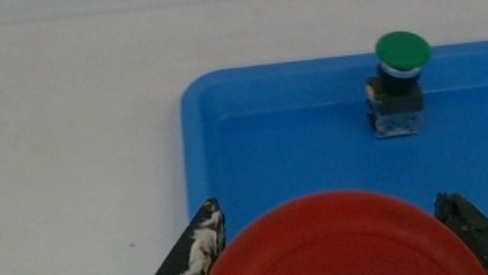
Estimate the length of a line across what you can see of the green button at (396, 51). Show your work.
Physical size ≈ 3.6 cm
Endpoints: (376, 51), (430, 51)
Size in the image = 430 − 376 = 54 px
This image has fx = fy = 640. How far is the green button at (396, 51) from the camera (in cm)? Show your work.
Distance from the camera = focal length × physical size ÷ size in the image = 640 × 3.6 ÷ 54 = 42.7 cm
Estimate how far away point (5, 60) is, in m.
0.56
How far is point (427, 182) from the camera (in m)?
0.44
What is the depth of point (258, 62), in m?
0.55
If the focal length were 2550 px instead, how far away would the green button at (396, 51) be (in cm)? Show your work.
Distance from the camera = focal length × physical size ÷ size in the image = 2550 × 3.6 ÷ 54 = 170.0 cm
